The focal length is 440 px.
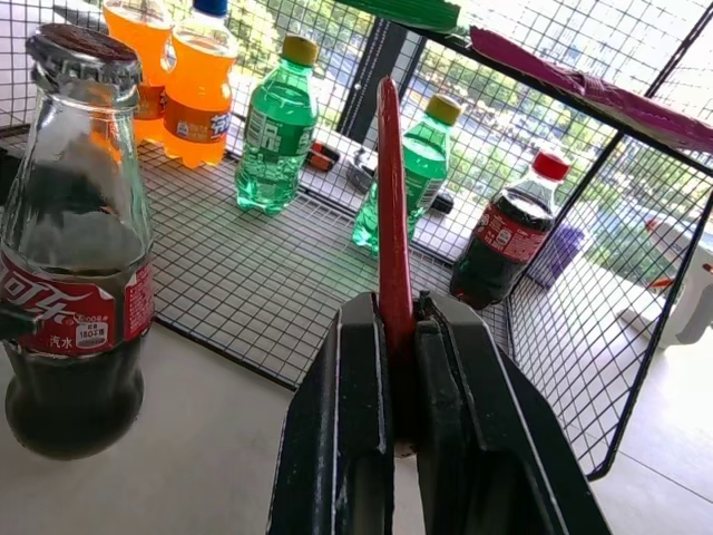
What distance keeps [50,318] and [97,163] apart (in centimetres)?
6.0

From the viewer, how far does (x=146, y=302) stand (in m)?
0.187

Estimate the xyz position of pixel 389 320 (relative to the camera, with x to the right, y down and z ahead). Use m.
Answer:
(0.007, 0.009, 0.081)

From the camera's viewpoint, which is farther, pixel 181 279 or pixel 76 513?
pixel 181 279

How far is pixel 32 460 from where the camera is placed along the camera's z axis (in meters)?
0.197

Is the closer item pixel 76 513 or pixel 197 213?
pixel 76 513

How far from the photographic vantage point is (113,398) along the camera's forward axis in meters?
0.198

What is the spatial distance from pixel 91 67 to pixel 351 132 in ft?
2.113

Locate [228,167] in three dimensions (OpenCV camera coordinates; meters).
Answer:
(-0.130, -0.106, 0.458)

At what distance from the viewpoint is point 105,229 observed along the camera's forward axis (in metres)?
0.158

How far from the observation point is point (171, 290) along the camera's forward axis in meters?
0.299

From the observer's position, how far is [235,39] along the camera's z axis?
1.255 ft

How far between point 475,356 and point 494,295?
0.368 meters

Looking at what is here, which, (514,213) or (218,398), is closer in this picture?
(218,398)

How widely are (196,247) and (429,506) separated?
12.58 inches

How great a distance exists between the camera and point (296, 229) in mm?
428

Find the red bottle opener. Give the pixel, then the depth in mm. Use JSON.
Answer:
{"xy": [391, 202], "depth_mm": 93}

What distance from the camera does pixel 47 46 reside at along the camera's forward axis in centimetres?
13.3
